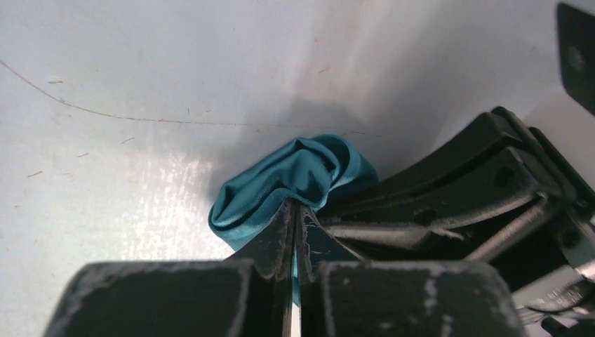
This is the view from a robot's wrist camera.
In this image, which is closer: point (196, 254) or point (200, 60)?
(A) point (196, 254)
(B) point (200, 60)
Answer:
(B) point (200, 60)
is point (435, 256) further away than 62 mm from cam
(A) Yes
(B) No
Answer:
(A) Yes
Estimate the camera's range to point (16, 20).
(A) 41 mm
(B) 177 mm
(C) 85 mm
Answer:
(C) 85 mm
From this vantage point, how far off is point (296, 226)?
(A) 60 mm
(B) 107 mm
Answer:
(B) 107 mm
